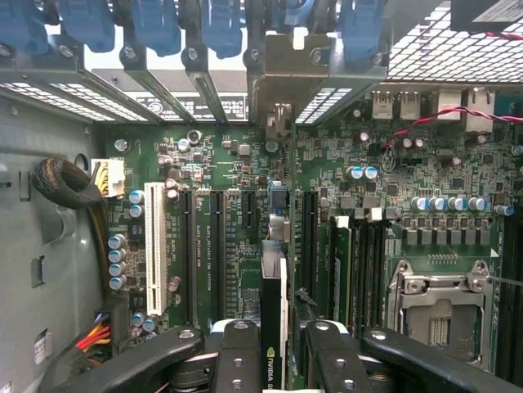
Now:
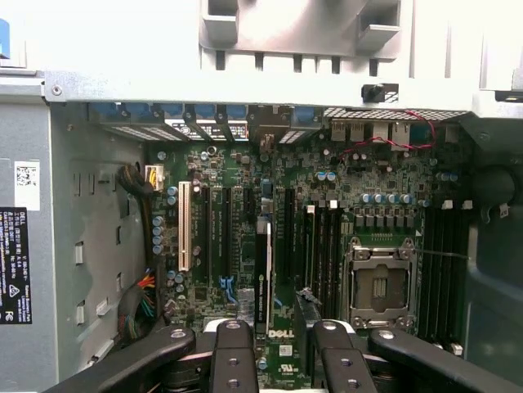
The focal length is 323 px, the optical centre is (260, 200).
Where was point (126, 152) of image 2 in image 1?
[53, 138]
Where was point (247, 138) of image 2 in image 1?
[246, 118]
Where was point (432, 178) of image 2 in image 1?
[515, 173]
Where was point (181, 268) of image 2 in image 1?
[150, 310]
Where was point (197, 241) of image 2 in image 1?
[175, 269]
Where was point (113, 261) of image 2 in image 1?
[27, 316]
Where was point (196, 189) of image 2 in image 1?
[171, 194]
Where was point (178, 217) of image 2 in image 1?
[145, 235]
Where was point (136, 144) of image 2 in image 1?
[78, 127]
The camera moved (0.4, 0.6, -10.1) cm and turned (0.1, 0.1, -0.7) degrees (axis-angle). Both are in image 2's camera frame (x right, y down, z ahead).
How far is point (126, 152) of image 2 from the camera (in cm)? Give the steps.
In image 1: (53, 138)
Lens distortion: small
With the camera's turn undone = (53, 138) rotated by (-0.1, -0.1, 0.7) degrees = (53, 136)
Disparity in x = 53 − 126 = -73 px
Pixels from centre = 53 − 260 = -207 px
Depth = (focal length × move right − pixels from centre × move ahead) / disparity = (323 × 0.4 − (-207) × (-10.1)) / (-73) = (129.2 − 2090.7) / (-73) = -1961.5 / (-73) = 26.9 cm
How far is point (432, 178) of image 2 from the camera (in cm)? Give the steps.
In image 1: (515, 173)
Lens distortion: small
With the camera's turn undone = (515, 173) rotated by (-0.1, -0.1, 0.7) degrees = (514, 177)
Disparity in x = 514 − 432 = 82 px
Pixels from centre = 514 − 260 = 254 px
Depth = (focal length × move right − pixels from centre × move ahead) / disparity = (323 × 0.4 − 254 × (-10.1)) / 82 = (129.2 − (-2565.4)) / 82 = 2694.6 / 82 = 32.9 cm
